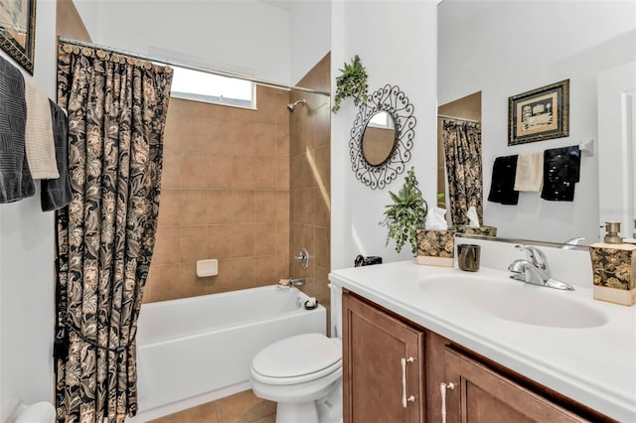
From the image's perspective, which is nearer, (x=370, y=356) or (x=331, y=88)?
(x=370, y=356)

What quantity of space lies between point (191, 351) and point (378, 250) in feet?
4.28

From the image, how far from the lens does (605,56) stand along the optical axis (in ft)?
2.70

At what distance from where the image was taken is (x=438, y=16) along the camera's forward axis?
1.26m

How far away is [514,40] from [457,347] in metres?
1.09

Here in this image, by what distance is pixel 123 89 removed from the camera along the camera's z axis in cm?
146

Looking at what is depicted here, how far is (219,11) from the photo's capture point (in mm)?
2469

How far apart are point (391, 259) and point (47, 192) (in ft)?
5.02

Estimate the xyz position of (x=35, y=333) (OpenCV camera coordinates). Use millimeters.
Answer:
(-1119, 482, 1113)

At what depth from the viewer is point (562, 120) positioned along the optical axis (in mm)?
905

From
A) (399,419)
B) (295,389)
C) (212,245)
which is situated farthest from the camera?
(212,245)

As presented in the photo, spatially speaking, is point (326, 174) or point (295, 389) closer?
point (295, 389)

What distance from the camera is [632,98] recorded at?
2.52 feet

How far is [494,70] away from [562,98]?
29 centimetres

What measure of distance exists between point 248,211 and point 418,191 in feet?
5.61

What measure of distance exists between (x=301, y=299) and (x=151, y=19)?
2.58 meters

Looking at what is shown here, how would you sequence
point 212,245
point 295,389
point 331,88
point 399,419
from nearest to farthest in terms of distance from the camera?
1. point 399,419
2. point 295,389
3. point 331,88
4. point 212,245

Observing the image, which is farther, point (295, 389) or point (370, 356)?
point (295, 389)

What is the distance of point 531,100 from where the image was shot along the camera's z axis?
38.8 inches

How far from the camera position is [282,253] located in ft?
9.11

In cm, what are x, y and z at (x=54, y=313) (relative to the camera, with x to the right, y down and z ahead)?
(-123, 47, 131)

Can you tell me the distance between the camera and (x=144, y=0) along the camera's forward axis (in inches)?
87.3

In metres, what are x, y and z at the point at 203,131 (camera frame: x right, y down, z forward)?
(-0.99, -0.69, 2.43)
